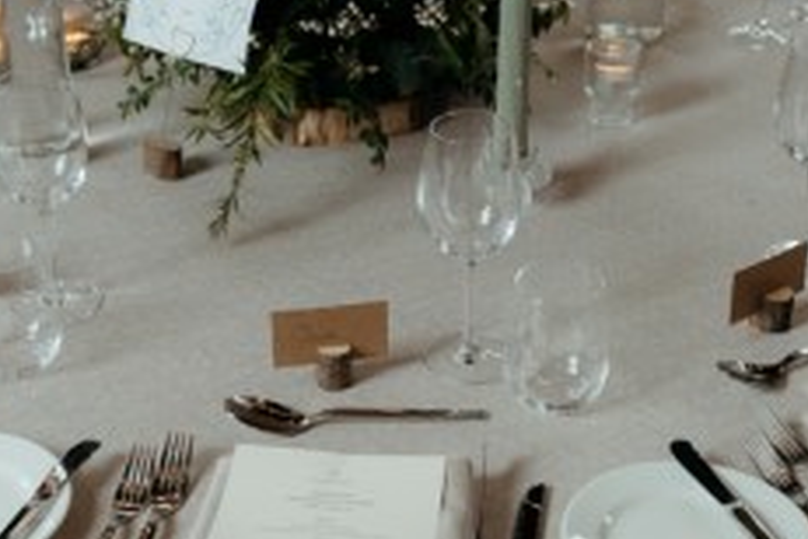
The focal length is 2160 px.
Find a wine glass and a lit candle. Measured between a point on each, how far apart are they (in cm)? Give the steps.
Wine glass: at (470, 218), depth ≈ 166.0 cm
Lit candle: at (515, 19), depth ≈ 168.5 cm
Gap in the image plane ≈ 15.9 cm
Depth gap = 168.5 - 166.0 = 2.5 cm
Straight-line distance = sqrt(gap in the image plane^2 + depth gap^2) = sqrt(15.9^2 + 2.5^2) = 16.1 cm
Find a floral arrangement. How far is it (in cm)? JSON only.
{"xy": [341, 19], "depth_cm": 182.5}
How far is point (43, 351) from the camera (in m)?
1.619
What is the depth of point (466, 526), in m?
1.437
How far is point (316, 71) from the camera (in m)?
1.858
